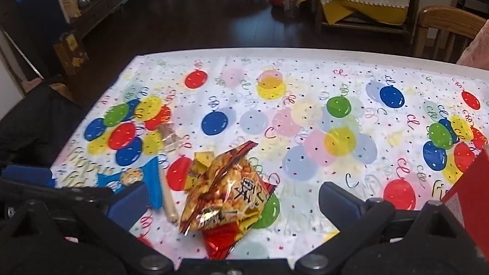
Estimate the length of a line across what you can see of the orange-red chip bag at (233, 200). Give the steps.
Physical span: about 6.7 cm
Edge pixels: (202, 173), (256, 221)
Span in pixels = sqrt((256 - 202)^2 + (221 - 173)^2) = 72 px
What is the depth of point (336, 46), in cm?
181.4
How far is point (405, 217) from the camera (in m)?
0.08
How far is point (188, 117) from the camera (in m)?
0.40
